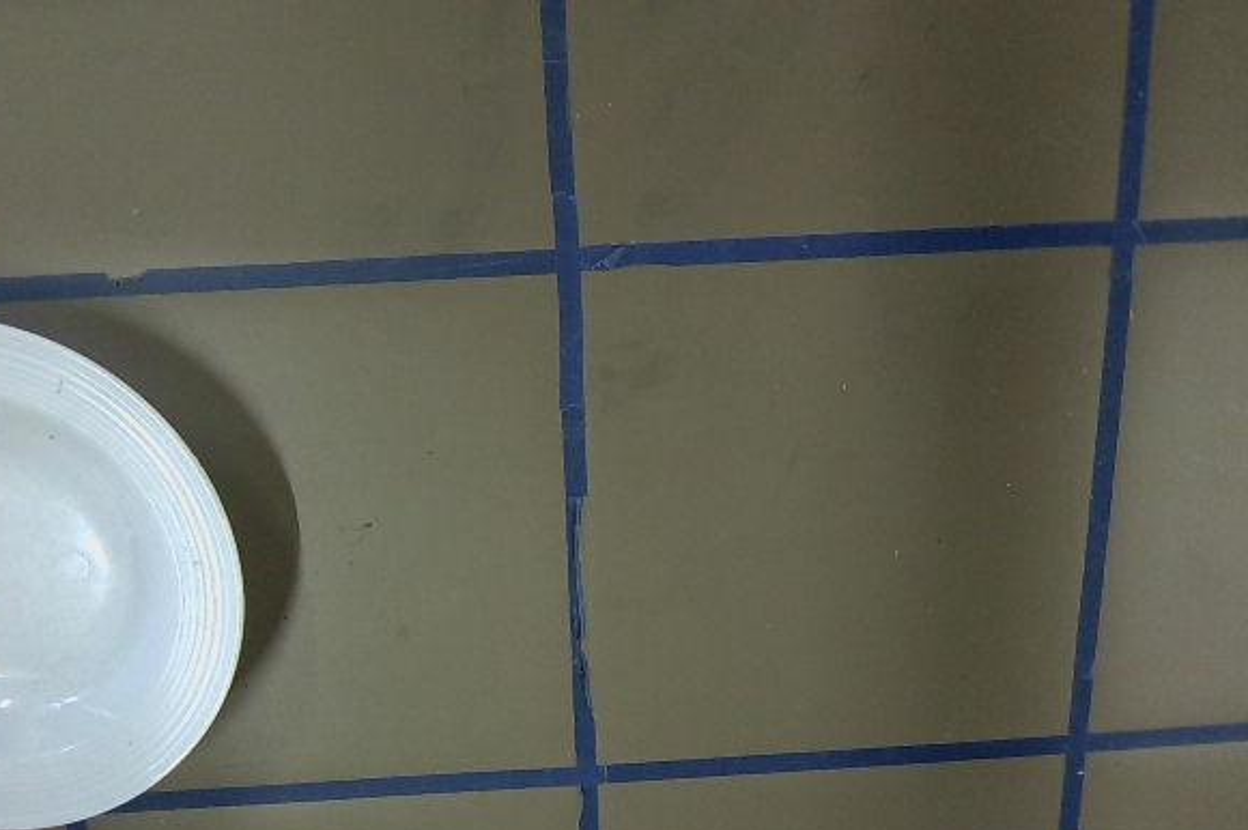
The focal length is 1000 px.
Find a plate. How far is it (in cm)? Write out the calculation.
Location: (59, 590)
Edges: (57, 345), (57, 824)
Apparent span = 824 − 345 = 479 px
Real span ≈ 20.9 cm
Distance from the camera = focal length × real span / apparent span = 1000 × 20.9 / 479 = 43.6 cm
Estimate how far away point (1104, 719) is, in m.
0.482
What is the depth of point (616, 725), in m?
0.474
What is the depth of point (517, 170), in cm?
40.9
